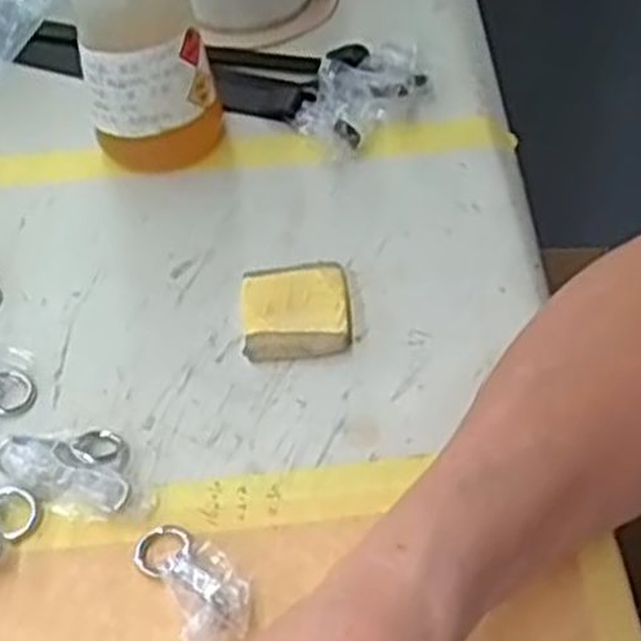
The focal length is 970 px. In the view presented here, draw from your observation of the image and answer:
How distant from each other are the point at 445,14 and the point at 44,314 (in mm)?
286

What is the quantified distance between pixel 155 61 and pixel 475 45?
20.0cm

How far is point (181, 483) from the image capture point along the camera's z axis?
0.38 meters

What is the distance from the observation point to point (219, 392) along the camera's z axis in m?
0.41

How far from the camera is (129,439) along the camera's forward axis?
0.40m

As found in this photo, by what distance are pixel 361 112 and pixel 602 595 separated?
0.913ft

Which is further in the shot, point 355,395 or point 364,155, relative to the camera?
point 364,155

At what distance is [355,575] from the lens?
10.05 inches

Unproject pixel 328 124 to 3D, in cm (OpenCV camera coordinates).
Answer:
(0.3, -9.7, 50.1)

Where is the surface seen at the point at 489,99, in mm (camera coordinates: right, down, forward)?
(90, -118, 543)

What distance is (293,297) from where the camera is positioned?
43.2 cm

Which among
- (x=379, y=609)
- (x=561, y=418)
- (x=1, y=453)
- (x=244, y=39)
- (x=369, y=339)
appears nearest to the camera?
(x=379, y=609)

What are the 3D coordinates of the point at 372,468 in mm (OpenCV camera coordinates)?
(20, 58, 378)

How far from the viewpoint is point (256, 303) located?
0.43 metres

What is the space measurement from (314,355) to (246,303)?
4.2 centimetres

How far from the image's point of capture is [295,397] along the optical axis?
0.41 m

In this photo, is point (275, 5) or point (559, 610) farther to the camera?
point (275, 5)

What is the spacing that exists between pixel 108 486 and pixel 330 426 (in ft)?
0.30

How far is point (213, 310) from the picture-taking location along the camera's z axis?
444 mm

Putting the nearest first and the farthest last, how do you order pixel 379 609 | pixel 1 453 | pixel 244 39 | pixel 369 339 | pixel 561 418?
pixel 379 609, pixel 561 418, pixel 1 453, pixel 369 339, pixel 244 39

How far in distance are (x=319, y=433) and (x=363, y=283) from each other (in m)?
0.09

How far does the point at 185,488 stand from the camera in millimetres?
380

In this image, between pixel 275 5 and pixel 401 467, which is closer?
pixel 401 467
